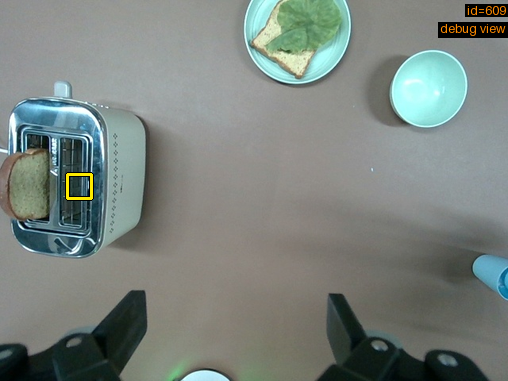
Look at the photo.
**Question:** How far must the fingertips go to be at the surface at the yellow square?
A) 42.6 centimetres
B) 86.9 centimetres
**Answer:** A

